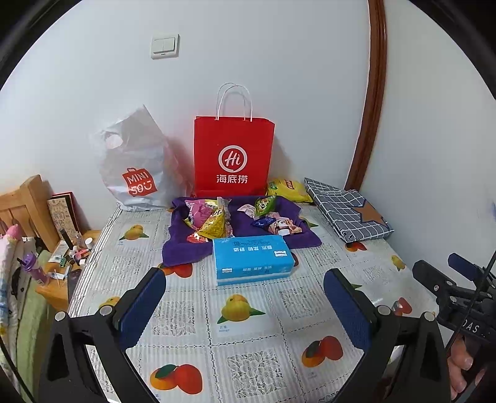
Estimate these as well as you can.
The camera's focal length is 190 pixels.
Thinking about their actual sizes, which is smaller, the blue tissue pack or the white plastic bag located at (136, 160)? The blue tissue pack.
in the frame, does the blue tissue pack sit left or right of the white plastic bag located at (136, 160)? Right.
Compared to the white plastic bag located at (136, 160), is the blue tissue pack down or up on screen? Down.
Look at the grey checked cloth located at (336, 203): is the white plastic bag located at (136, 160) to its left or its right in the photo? Left.
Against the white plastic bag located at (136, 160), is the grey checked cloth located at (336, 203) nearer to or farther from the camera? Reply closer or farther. Farther.
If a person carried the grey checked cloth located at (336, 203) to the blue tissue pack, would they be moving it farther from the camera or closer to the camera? Closer.
